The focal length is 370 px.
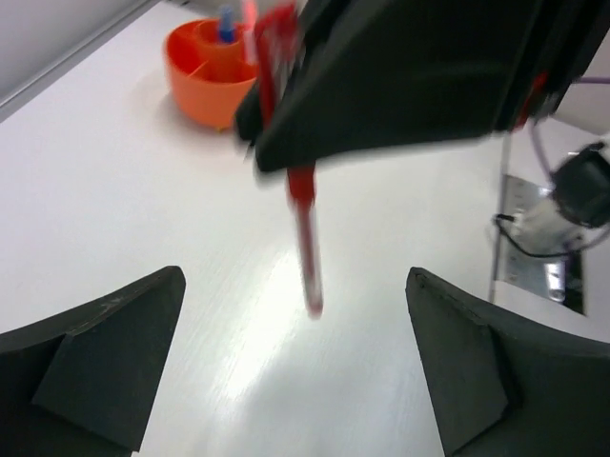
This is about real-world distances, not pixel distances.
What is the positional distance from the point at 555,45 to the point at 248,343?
36.5cm

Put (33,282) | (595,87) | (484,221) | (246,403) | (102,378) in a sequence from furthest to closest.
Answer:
(595,87) > (484,221) > (33,282) > (246,403) > (102,378)

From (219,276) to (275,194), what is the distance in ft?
0.460

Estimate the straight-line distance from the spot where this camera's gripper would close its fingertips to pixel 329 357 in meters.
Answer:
0.285

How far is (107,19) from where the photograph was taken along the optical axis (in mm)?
678

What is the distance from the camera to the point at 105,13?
0.672 m

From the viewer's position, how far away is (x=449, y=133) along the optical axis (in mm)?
123

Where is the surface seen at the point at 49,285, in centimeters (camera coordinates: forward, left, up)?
(39.6, 27.8, -5.6)

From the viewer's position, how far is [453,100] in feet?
0.382

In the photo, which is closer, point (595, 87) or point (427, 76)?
point (427, 76)

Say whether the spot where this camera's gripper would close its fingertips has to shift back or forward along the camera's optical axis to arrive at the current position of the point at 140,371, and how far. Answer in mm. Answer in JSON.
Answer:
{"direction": "back", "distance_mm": 36}

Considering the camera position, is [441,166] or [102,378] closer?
[102,378]

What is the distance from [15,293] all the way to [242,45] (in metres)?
0.396

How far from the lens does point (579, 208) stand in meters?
0.426

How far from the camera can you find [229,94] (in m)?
0.486

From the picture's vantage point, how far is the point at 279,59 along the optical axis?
0.340 feet

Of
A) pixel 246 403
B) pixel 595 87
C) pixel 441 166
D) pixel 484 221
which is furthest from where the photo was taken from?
pixel 595 87

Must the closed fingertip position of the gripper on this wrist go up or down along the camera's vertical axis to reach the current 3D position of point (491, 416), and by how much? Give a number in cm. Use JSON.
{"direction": "down", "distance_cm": 2.4}

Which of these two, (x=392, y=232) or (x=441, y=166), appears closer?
(x=392, y=232)

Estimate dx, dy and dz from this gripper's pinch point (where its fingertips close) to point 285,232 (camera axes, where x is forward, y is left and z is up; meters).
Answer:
(0.330, 0.023, 0.017)

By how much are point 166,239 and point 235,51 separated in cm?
26.1

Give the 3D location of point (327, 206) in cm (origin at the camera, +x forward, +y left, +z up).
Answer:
(51.3, -2.7, 3.8)

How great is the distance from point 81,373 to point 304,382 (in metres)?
0.333

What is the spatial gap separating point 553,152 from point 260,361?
61.8cm

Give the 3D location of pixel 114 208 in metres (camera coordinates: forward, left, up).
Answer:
(0.458, 0.239, 0.032)

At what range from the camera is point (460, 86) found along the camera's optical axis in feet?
0.374

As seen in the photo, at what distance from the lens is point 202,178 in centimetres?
50.3
